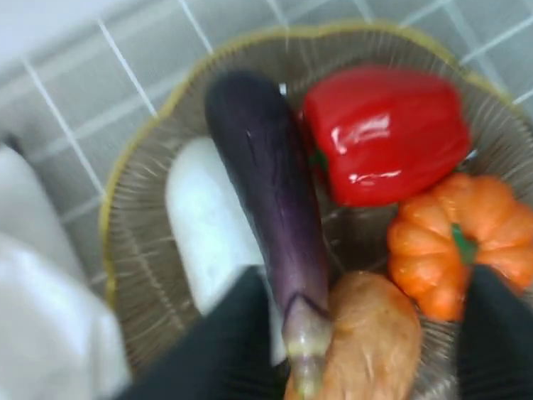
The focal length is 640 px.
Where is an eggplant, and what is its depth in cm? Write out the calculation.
Pixel: (253, 128)
Edge pixels: (234, 71), (328, 347)
Size in the image = √((328 - 234)² + (347 - 71)²) = 292 px
Actual size ≈ 14.2 cm
Distance from the camera = focal length × actual size / size in the image = 640 × 14.2 / 292 = 31.1 cm
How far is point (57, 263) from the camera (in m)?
0.332
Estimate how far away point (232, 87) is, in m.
0.318
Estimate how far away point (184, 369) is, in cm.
8.0
